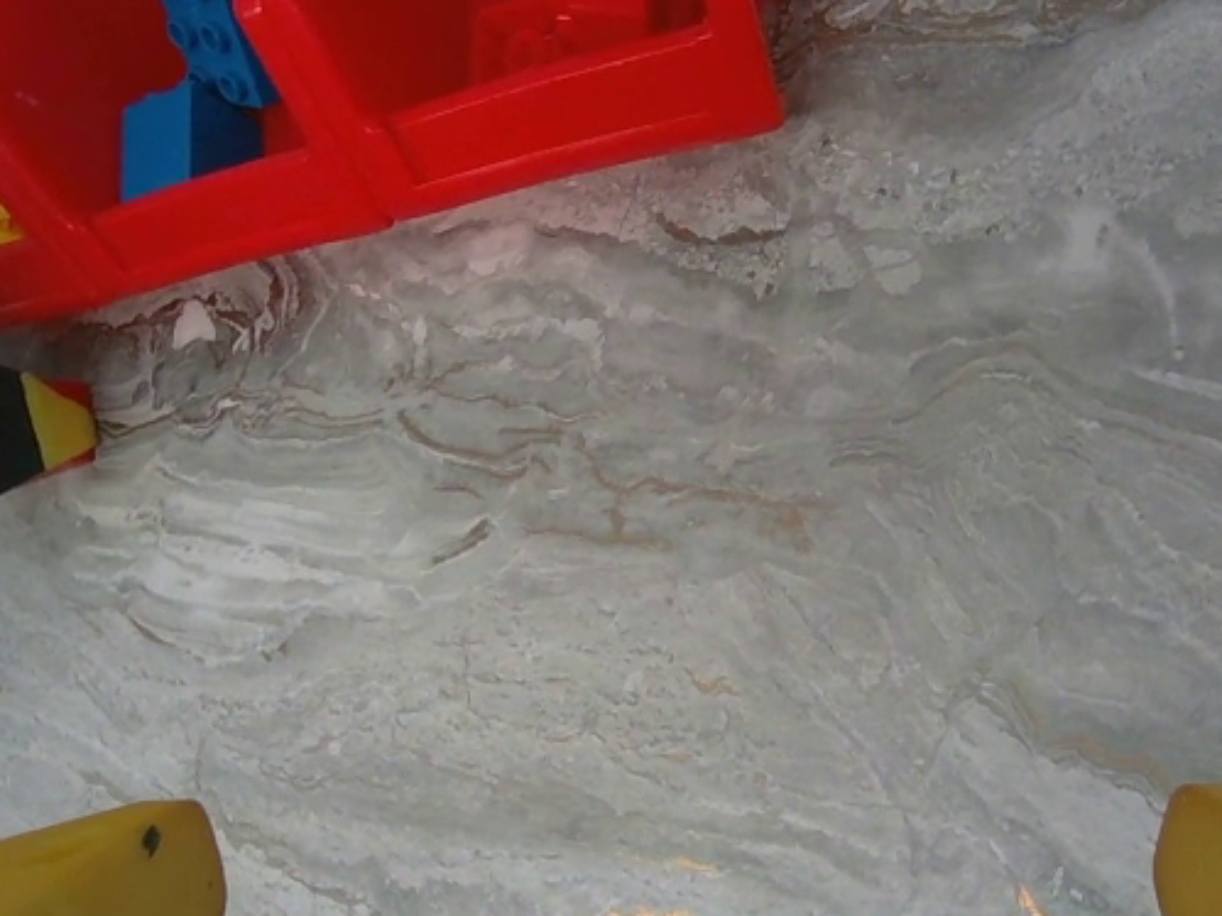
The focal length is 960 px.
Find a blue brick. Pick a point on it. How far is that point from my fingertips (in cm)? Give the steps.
Where the fingertips would meet: pixel (690, 840), depth: about 9.3 cm
Blue brick: pixel (182, 133), depth: about 31.3 cm
Ahead = object depth - fingertip depth = 31.3 - 9.3 = 22.0 cm
Right of the fingertips: about -16.5 cm
Down from the fingertips: about -15.0 cm
Straight-line distance = sqrt(ahead^2 + right^2 + down^2) = sqrt(22.0^2 + (-16.5)^2 + (-15.0)^2) = 31.3 cm
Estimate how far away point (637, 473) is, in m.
0.271
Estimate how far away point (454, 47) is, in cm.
29.6
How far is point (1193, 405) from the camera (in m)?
0.218
